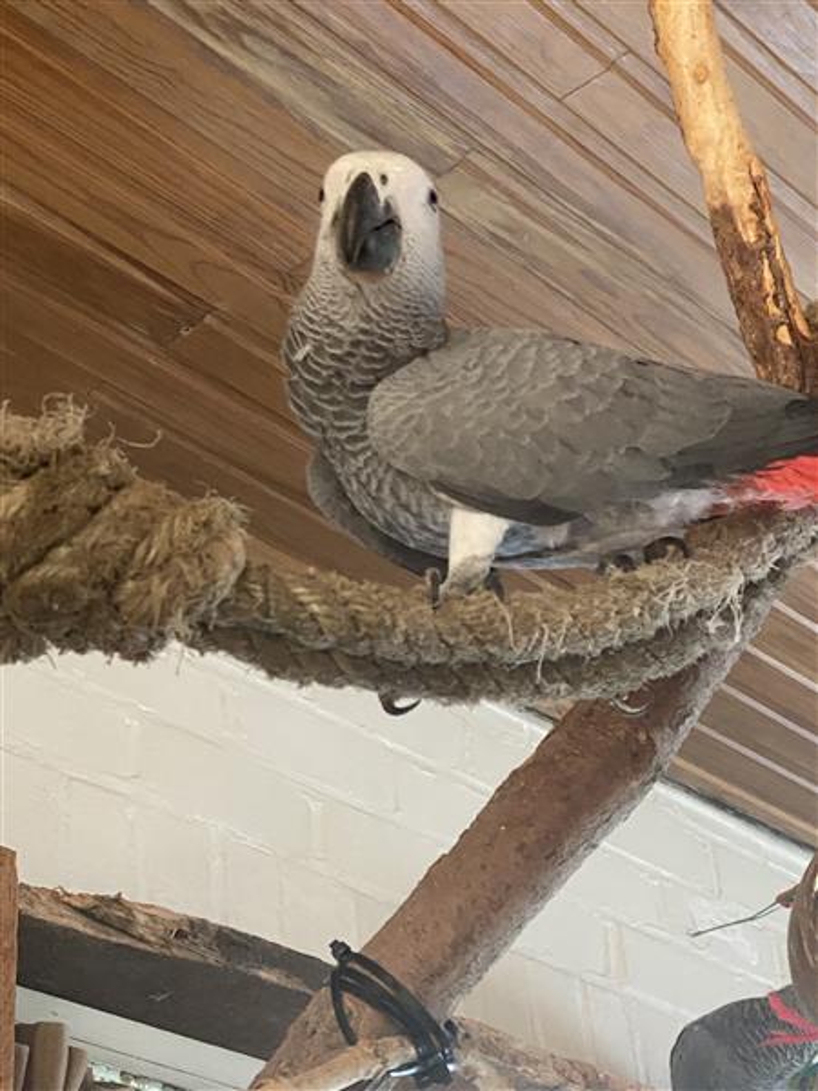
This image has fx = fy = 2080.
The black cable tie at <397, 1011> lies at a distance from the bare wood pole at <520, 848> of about 12.2 cm.
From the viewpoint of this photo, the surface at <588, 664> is 104.9 cm away.
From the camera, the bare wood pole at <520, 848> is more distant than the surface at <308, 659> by 27.9 cm.
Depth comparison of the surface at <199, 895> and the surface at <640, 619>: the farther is the surface at <199, 895>.
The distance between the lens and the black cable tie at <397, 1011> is 118.5 cm.
